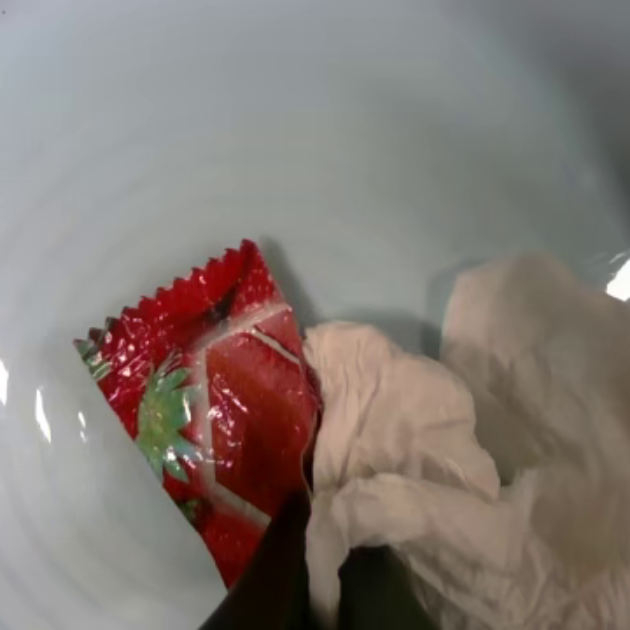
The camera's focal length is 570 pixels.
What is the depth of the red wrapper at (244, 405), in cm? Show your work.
Real size ~ 2.9 cm
Edge pixels: (150, 463), (307, 368)
Apparent size = sqrt((307 - 150)**2 + (463 - 368)**2) = 184 px
Distance = focal length * real size / apparent size = 570 * 2.9 / 184 = 9.0 cm
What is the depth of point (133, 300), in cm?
9.7
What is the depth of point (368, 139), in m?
0.100
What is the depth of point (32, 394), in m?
0.096
